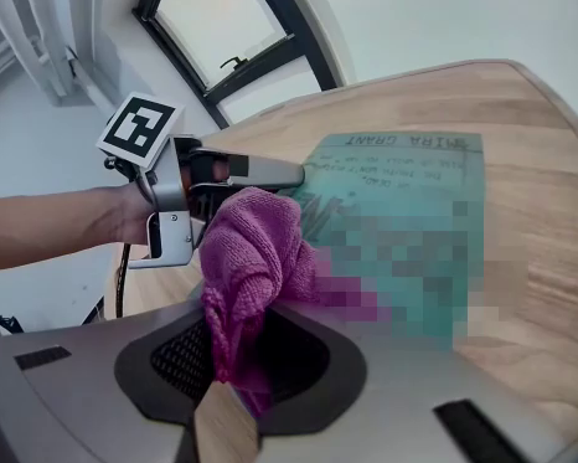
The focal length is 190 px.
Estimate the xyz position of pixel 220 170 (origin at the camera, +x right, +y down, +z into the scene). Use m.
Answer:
(-0.057, -0.051, 0.145)

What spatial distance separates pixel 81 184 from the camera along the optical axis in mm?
1131

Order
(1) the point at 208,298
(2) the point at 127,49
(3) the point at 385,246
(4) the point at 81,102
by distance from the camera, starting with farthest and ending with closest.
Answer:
(4) the point at 81,102, (2) the point at 127,49, (3) the point at 385,246, (1) the point at 208,298

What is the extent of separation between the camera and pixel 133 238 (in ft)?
0.438

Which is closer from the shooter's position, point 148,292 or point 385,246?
point 385,246

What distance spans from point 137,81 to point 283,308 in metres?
1.614

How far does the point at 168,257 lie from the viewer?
137 mm

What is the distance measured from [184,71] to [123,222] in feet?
4.800

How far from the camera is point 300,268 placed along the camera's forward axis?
0.110m

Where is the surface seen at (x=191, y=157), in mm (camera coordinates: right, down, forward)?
(-79, -61, 133)

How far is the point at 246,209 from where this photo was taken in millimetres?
101

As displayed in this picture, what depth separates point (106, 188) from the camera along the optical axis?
111 millimetres

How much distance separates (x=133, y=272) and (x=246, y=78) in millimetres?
1099

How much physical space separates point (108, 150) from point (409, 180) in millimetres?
237

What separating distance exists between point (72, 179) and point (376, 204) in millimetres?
2392

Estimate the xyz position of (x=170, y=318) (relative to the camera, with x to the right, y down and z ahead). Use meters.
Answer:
(-0.047, 0.038, 0.066)

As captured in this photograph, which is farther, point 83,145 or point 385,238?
point 83,145

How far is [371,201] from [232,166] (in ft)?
0.369

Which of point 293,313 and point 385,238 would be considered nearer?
point 293,313

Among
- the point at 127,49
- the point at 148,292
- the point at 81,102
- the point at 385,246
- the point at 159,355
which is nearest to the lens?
the point at 159,355

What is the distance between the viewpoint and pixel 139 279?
27.4 cm

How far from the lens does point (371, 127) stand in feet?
0.839

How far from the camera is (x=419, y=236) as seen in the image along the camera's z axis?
110 millimetres
